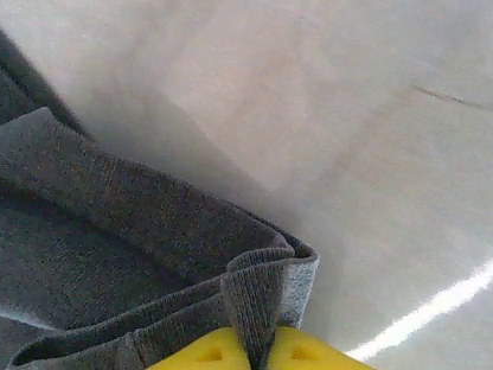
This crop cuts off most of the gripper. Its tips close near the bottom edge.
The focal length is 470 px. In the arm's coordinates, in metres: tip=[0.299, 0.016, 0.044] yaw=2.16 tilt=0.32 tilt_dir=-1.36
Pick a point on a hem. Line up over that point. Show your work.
Hem: pixel (262, 293)
Where the gripper would land: (295, 271)
Gap right in the image ≈ 0.001 m
Gap up in the image ≈ 0.014 m, after correcting for the viewing angle (in raw pixels, the point is below the landing spot)
Image right, in the arm's axes = (cos(yaw), sin(yaw)) = (cos(2.16), sin(2.16)) = (-0.556, 0.831)
Image up, in the arm's axes = (-sin(yaw), cos(yaw)) = (-0.831, -0.556)
Move = gap right × image right + gap up × image up = 0.001 × (-0.556, 0.831) + 0.014 × (-0.831, -0.556) = (-0.012, -0.007) m
Goal = tip + move = (0.299, 0.016) + (-0.012, -0.007) = (0.287, 0.009) m
Distance to move = √((-0.012)² + (-0.007)²) = 0.014 m
Lined up already (within 0.02 m)? 0.014 < 0.02, so yes
